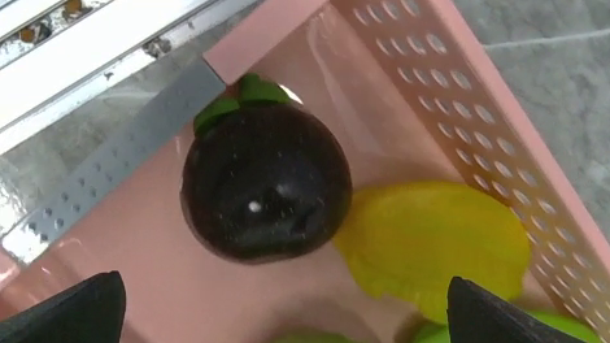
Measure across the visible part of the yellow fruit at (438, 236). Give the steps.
Real size ≈ 5.3 cm
Edges: (411, 303), (460, 184)
Apparent size = √((460 - 411)² + (303 - 184)²) = 129 px
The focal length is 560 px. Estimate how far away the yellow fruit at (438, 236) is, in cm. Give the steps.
Depth = focal length × real size / apparent size = 560 × 5.3 / 129 = 23.0 cm
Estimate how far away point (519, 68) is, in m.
0.262
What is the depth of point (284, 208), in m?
0.199
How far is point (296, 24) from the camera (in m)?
0.156
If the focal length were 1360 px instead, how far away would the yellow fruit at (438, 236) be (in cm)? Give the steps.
Depth = focal length × real size / apparent size = 1360 × 5.3 / 129 = 55.9 cm
